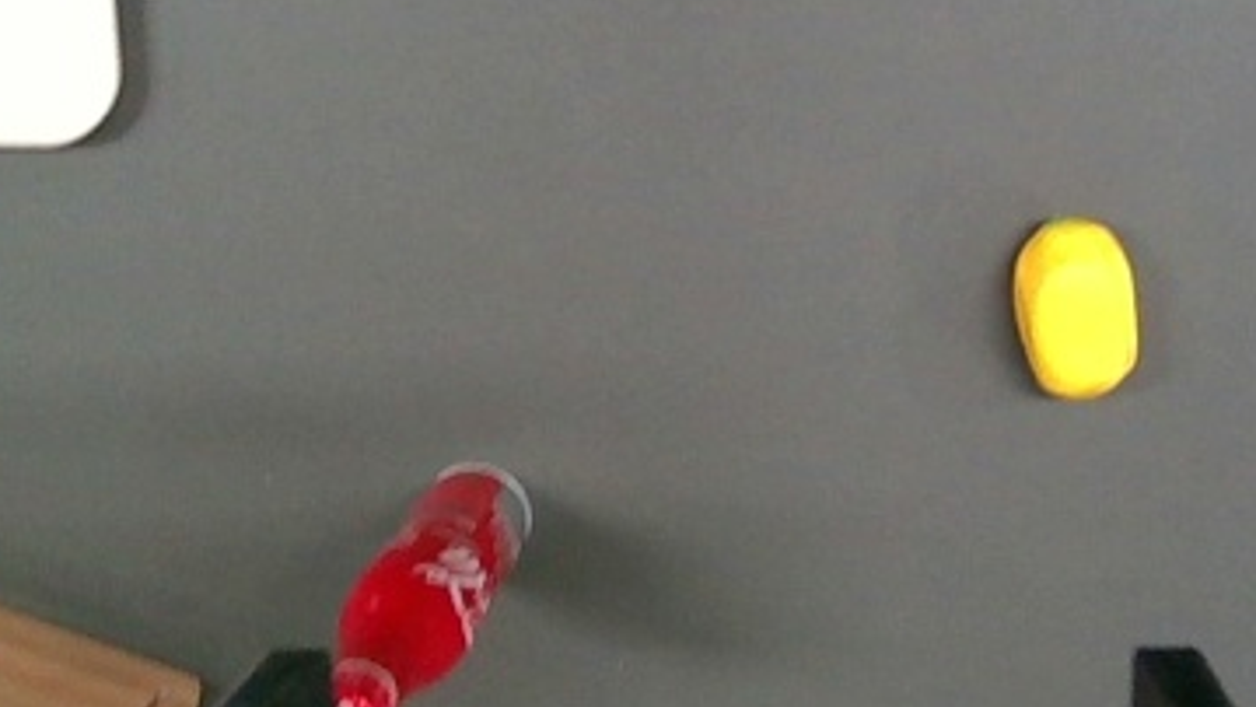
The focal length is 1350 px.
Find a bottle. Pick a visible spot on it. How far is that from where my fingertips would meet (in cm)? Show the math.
Where the fingertips would meet: at (719, 675), depth ≈ 15.5 cm
Bottle: at (418, 603), depth ≈ 51.9 cm
Forward = object depth - fingertip depth = 51.9 - 15.5 = 36.4 cm
Right of the fingertips ≈ -13.9 cm
Down from the fingertips ≈ 9.8 cm
Straight-line distance = √(forward² + right² + down²) = √(36.4² + (-13.9)² + 9.8²) = 40.2 cm
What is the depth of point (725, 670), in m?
0.652
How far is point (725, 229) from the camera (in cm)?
61.3
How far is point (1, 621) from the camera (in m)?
0.635
